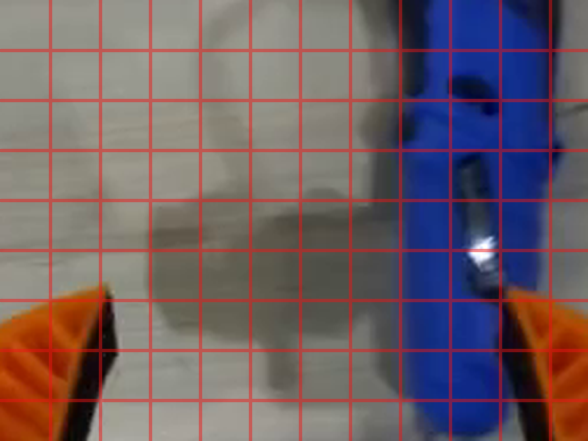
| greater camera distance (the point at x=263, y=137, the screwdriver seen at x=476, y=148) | the point at x=263, y=137 |
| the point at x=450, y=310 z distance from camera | 28 cm |
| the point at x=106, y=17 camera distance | 31 cm |
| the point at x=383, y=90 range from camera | 31 cm |
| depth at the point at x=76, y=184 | 32 cm |
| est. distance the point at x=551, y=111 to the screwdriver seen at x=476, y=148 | 3 cm |
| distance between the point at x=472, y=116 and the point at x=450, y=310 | 6 cm |
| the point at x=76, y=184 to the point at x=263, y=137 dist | 7 cm |
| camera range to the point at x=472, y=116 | 27 cm |
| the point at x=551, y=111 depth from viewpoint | 28 cm |
